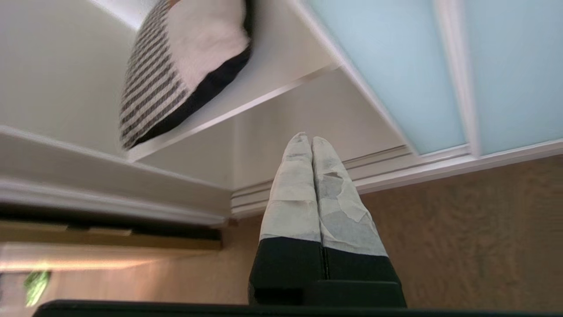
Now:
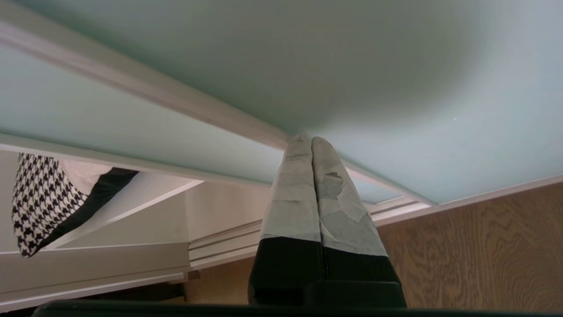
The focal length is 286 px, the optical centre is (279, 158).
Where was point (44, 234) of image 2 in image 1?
[143, 130]
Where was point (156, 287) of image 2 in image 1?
[198, 228]
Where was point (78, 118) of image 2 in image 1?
out of view
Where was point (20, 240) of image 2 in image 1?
[123, 134]
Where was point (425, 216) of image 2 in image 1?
[465, 174]
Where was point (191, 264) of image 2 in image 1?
[232, 210]
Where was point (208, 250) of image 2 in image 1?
[251, 198]
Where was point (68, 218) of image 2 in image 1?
[168, 116]
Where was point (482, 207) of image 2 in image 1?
[523, 166]
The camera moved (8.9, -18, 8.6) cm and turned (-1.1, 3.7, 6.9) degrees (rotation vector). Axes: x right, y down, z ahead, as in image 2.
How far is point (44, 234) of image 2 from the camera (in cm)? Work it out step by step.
Match in image 1: (143, 130)
Lens distortion: small
Corrected for the turn = (143, 130) rotated by (1.1, -3.7, -6.9) degrees = (117, 142)
Shift in y = 142 − 234 = -92 px
Pixels from centre = 142 − 158 = -16 px
Depth = (focal length × move down − pixels from centre × move ahead) / shift = (286 × (-18) − (-16) × 8.6) / (-92) = (-5148 − (-137.6)) / (-92) = -5010.4 / (-92) = 54.5 cm
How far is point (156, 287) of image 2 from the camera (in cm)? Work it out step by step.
Match in image 1: (198, 228)
Lens distortion: small
Corrected for the turn = (198, 228) rotated by (1.1, -3.7, -6.9) degrees = (187, 234)
Shift in y = 234 − 287 = -53 px
Pixels from centre = 234 − 158 = 76 px
Depth = (focal length × move down − pixels from centre × move ahead) / shift = (286 × (-18) − 76 × 8.6) / (-53) = (-5148 − 653.6) / (-53) = -5801.6 / (-53) = 109.5 cm
